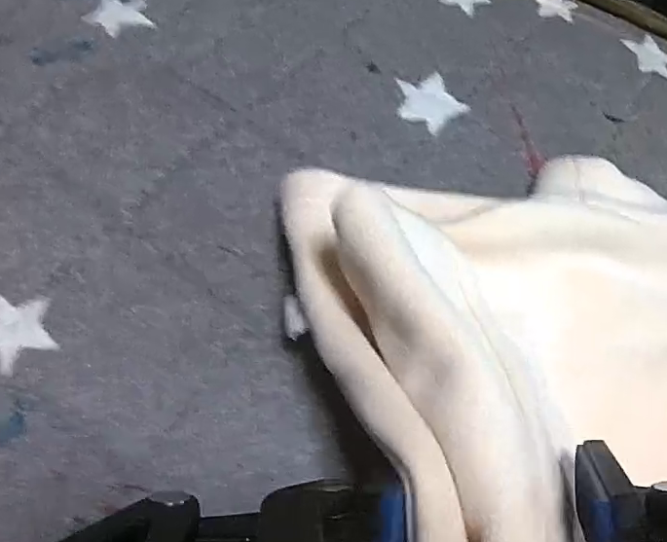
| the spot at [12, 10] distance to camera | 24 centimeters |
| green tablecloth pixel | not in frame |
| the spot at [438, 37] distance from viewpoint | 27 centimeters |
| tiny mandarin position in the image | tiny mandarin not visible |
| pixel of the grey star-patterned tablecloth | [127, 142] |
